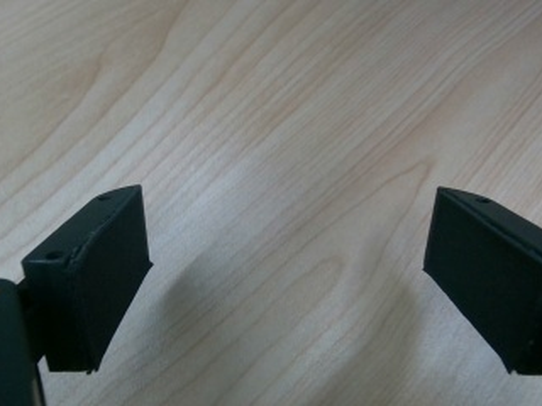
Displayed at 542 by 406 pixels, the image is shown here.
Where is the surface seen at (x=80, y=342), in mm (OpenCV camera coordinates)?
(-36, 26, 67)

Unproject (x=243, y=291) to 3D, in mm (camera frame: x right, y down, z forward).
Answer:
(-9, 27, 112)

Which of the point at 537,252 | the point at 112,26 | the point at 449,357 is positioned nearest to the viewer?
the point at 537,252

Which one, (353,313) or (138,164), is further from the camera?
(138,164)

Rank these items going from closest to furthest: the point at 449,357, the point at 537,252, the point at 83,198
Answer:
the point at 537,252 < the point at 449,357 < the point at 83,198

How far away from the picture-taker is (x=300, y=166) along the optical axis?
0.132 meters

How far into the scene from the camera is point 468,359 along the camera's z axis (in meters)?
0.104

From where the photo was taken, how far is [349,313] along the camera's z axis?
0.109 metres

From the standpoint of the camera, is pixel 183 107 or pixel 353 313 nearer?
pixel 353 313

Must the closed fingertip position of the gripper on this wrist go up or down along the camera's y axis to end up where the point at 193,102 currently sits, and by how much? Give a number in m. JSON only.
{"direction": "up", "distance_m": 0.042}

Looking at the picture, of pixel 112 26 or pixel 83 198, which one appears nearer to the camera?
pixel 83 198

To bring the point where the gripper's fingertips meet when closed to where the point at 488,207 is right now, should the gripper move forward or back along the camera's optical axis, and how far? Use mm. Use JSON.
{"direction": "back", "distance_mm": 27}

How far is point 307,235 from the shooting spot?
12.0 cm

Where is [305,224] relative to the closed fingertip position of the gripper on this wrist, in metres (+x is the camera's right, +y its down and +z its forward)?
(0.006, 0.005, 0.010)

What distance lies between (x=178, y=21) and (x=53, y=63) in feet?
0.189

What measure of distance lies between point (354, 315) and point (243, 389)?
0.038 meters

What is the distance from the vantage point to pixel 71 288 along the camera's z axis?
6.4 cm

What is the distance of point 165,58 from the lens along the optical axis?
0.155 metres

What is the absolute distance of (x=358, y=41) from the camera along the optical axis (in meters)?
0.160

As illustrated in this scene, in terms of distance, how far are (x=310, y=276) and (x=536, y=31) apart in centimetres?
14.9

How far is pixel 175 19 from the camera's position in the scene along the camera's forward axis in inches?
6.53

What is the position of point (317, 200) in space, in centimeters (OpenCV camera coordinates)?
(1.6, -0.1, 12.6)

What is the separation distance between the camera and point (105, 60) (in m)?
0.155

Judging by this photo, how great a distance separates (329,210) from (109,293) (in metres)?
0.074

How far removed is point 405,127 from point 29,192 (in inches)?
5.47

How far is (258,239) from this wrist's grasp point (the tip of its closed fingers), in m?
0.016

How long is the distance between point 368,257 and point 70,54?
0.149 meters
